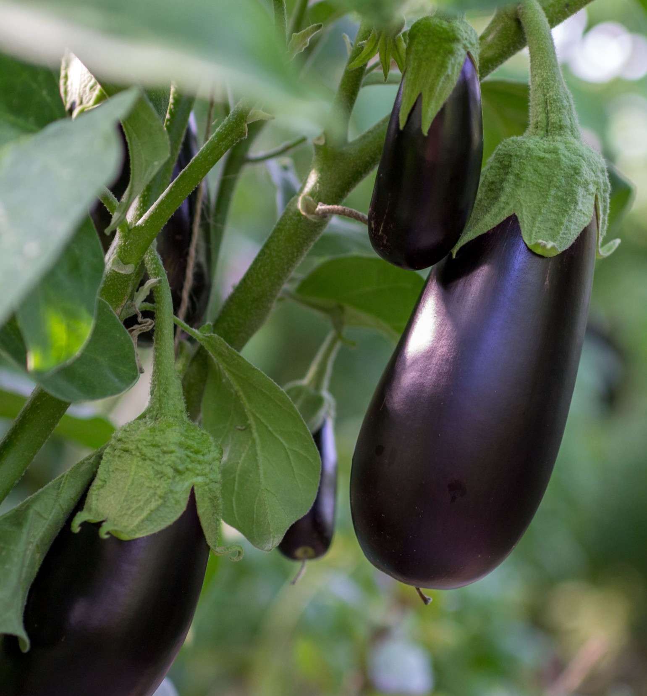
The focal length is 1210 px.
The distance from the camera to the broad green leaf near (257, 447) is 53.9 centimetres.
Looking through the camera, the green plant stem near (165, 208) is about 47.6 centimetres away.
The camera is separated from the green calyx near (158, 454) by 48.0 centimetres.
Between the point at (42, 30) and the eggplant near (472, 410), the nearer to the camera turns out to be the point at (42, 30).
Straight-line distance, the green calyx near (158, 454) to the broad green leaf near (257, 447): 6.9 centimetres.
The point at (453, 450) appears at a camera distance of 48.1 centimetres.
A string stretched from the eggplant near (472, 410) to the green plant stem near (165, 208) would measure 14.6 centimetres.
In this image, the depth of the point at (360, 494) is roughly 51.0 centimetres.
